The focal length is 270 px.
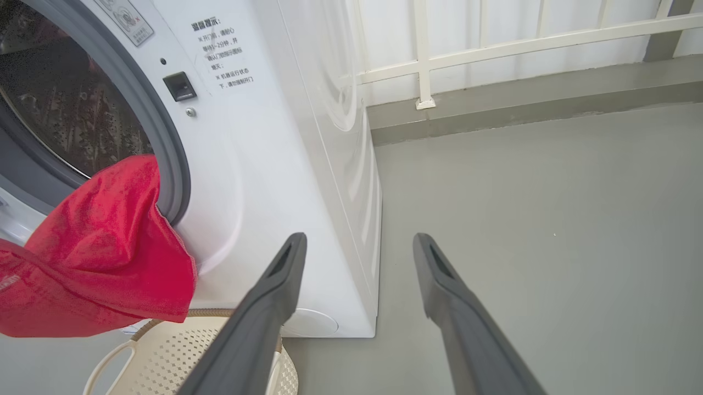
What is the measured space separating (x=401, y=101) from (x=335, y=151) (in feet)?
3.22

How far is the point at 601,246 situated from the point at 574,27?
891 millimetres

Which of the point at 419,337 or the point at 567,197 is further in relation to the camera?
the point at 567,197

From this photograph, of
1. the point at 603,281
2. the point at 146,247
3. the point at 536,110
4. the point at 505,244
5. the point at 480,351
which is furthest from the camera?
the point at 536,110

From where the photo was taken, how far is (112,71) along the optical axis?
0.23 metres

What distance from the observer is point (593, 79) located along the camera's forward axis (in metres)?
0.94

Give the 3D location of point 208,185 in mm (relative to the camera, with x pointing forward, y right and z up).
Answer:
(306, -163, 41)

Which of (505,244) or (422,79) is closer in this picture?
(505,244)

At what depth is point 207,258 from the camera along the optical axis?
15.52 inches

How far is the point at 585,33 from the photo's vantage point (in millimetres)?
907

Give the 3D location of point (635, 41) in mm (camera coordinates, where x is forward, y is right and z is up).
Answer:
(935, 1067, 677)

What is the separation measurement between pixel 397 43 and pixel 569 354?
3.524ft

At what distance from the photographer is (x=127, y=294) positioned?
33.0 centimetres

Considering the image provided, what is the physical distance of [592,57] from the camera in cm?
100.1

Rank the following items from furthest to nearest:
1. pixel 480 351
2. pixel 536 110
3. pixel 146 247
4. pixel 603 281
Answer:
1. pixel 536 110
2. pixel 603 281
3. pixel 146 247
4. pixel 480 351

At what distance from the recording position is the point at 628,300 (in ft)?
1.44

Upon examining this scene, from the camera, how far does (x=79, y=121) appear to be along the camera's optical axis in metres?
0.53

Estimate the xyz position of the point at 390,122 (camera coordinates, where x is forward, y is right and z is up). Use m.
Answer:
(1.068, 0.153, 0.393)

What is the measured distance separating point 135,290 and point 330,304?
0.26 m

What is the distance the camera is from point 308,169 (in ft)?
0.84

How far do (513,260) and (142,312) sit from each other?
25.43 inches

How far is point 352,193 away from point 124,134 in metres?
0.58

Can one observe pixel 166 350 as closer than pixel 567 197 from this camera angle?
Yes
